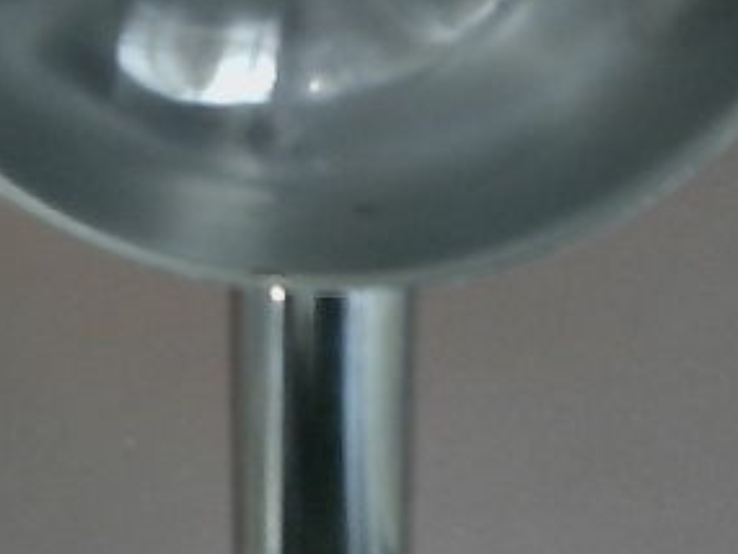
<question>What's the distance to pixel (273, 480) from the camera position?</question>
<answer>10.2 centimetres</answer>
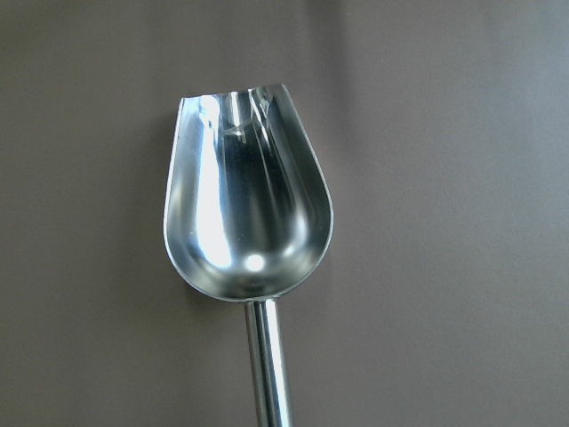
<question>What's the distance to pixel (54, 255) from the camera position?</question>
<answer>27.7 centimetres</answer>
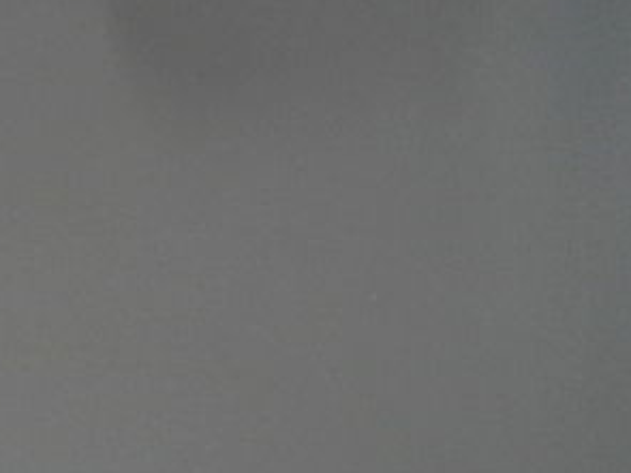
<question>What's the distance to pixel (60, 43) from the camera position?</question>
<answer>30.2 centimetres</answer>
